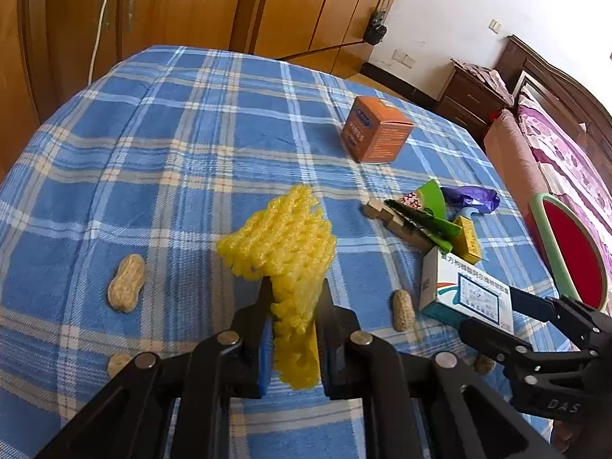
Looking at this photo, is the plaid tablecloth at pixel x=145, y=169 or the orange box at pixel x=374, y=129 farther from where the picture was taken?
the orange box

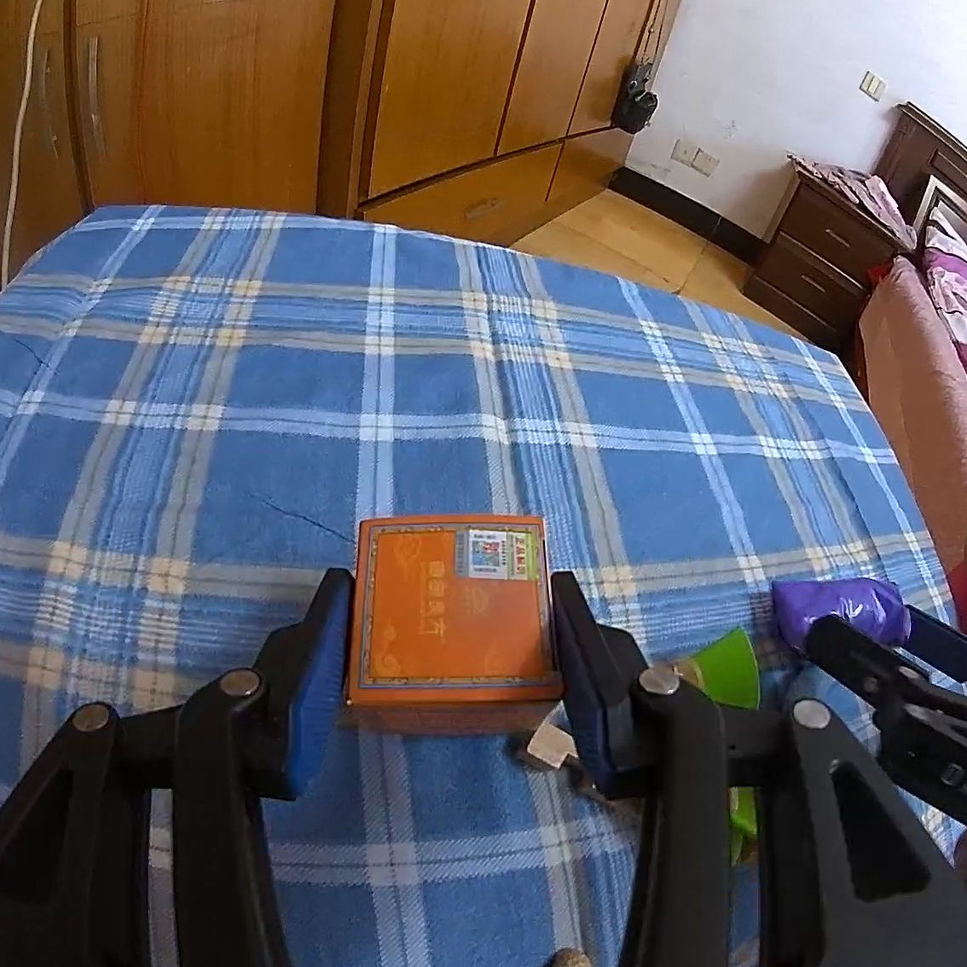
Looking at this photo, is the blue plaid cloth at pixel x=292, y=396 or the orange box at pixel x=454, y=617 farther from where the picture was taken?
the blue plaid cloth

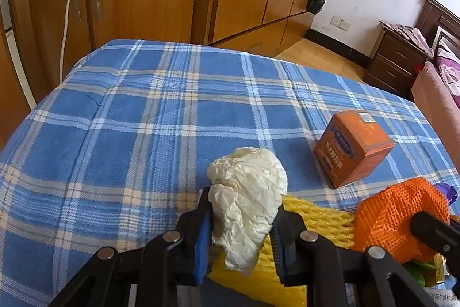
Looking at this photo, is the blue plaid tablecloth at pixel x=137, y=132 or the crumpled white paper wad at pixel x=246, y=197 farther from where the picture was taken?
the blue plaid tablecloth

